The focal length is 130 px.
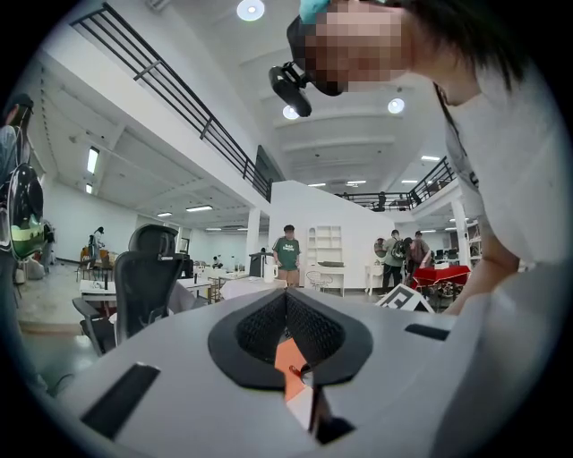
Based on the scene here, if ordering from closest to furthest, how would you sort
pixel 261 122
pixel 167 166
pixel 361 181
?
1. pixel 167 166
2. pixel 261 122
3. pixel 361 181

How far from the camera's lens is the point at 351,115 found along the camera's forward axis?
3.526m

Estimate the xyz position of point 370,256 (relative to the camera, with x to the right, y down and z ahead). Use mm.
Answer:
(2327, 827, 3323)

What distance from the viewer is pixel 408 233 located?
3929 mm

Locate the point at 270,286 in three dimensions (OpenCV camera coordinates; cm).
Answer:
(-16.7, 69.1, 146.3)

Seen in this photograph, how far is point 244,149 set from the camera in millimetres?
3459

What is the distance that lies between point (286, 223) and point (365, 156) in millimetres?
4600

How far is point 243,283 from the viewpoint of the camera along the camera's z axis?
1.556m

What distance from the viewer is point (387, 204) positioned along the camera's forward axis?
4.696 m

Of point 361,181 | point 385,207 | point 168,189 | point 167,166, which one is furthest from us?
point 361,181

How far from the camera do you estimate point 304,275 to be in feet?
11.841

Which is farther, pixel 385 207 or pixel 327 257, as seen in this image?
pixel 385 207

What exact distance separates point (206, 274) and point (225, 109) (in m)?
5.023

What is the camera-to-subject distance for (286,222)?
13.512 feet

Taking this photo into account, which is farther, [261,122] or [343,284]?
[261,122]

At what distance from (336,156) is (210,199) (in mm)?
5191

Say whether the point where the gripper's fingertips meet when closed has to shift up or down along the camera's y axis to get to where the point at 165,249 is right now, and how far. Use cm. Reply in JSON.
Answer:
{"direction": "down", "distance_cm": 6.8}

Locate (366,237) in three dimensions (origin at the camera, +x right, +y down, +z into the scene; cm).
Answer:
(227.7, 31.6, 346.4)

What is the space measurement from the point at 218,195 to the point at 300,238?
2588 mm

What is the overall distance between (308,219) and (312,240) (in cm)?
62.8

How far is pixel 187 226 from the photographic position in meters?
5.530

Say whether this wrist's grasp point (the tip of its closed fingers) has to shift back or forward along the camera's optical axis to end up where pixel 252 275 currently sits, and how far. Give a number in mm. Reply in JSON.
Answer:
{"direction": "forward", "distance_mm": 2607}

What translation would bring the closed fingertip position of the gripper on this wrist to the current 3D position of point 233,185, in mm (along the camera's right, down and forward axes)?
(-1105, -911, 2568)

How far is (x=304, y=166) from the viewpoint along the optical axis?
240.04 inches

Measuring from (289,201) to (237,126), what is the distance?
8.670 feet

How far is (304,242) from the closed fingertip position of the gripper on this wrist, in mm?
3776

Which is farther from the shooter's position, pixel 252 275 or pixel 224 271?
pixel 224 271
